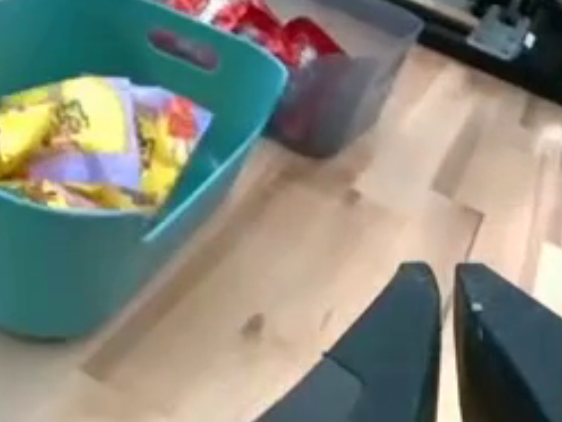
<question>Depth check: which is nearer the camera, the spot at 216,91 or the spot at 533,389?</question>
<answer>The spot at 533,389.</answer>
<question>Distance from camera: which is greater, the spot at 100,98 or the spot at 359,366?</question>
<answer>The spot at 100,98.</answer>
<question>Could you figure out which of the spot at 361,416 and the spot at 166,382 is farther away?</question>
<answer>The spot at 166,382.</answer>
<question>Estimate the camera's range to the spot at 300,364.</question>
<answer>344 mm.</answer>
